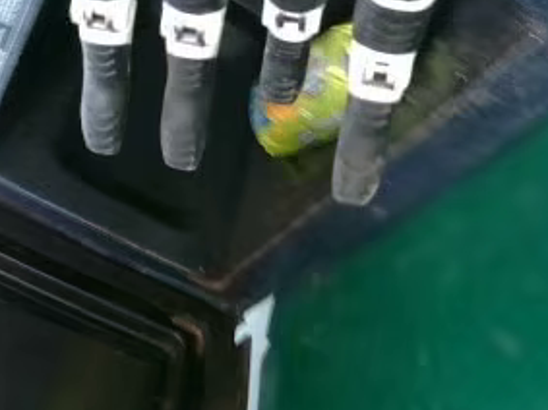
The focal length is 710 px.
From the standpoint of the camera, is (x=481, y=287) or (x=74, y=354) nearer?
(x=481, y=287)

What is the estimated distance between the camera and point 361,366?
0.383 m

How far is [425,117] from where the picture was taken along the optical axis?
33.2cm

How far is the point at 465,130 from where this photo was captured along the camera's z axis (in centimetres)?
32.2

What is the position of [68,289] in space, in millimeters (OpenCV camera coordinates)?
(-137, 59, 466)

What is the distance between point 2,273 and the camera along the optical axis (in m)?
0.448

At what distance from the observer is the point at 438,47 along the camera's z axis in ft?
1.149

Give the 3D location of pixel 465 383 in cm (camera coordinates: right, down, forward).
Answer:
(8.5, 8.1, 30.6)

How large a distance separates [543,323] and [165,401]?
0.877ft

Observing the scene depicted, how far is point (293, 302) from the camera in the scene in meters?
0.479

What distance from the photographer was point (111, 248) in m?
0.487

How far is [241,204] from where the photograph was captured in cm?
52.3

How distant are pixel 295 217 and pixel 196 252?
10.9 cm

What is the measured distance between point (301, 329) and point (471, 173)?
165 mm

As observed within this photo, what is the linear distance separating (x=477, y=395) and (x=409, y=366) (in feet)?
0.174

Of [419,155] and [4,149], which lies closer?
[419,155]

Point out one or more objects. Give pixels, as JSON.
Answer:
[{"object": "packet", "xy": [306, 99]}]
